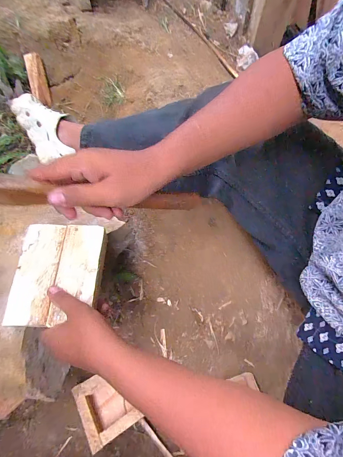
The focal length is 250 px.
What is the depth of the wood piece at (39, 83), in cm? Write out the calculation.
Edges: (32, 52), (44, 104)
Actual size: about 16.3 cm
Size in the image = sqrt((44 - 32)^2 + (104 - 52)^2) = 53 px
Distance from the camera = focal length * actual size / size in the image = 250 * 16.3 / 53 = 76.9 cm
